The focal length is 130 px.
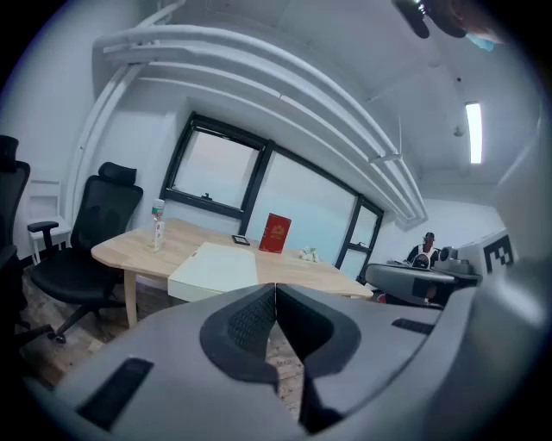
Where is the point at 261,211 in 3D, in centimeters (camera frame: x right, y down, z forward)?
(-15.3, -9.3, 146.1)

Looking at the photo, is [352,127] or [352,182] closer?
[352,127]

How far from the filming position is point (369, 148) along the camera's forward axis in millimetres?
1135

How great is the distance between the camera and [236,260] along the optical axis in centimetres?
48.0

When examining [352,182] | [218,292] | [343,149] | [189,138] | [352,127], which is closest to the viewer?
[218,292]

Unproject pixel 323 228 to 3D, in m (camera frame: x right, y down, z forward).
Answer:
(0.677, 0.129, 1.787)

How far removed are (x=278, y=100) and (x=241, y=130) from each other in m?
0.499

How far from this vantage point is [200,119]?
1049mm

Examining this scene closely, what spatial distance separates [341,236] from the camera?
193.8cm

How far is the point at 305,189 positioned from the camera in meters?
1.617

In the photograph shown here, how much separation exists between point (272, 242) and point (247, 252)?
34.3 centimetres

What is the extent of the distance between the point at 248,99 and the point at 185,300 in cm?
149.8

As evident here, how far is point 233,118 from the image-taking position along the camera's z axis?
1.057m

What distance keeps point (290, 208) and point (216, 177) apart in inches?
35.66

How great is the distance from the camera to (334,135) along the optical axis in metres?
1.193

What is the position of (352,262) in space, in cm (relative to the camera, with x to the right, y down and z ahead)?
(142.5, 79.2, 214.8)

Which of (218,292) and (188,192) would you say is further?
(188,192)

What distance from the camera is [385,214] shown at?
2290mm

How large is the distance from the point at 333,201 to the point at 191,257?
6.045 ft

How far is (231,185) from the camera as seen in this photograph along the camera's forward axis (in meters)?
1.337

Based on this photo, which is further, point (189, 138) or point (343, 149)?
point (343, 149)

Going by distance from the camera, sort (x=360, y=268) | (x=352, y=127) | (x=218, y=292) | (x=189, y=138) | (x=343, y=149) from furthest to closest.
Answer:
(x=360, y=268), (x=343, y=149), (x=189, y=138), (x=352, y=127), (x=218, y=292)

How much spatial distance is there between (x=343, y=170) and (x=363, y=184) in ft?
1.425
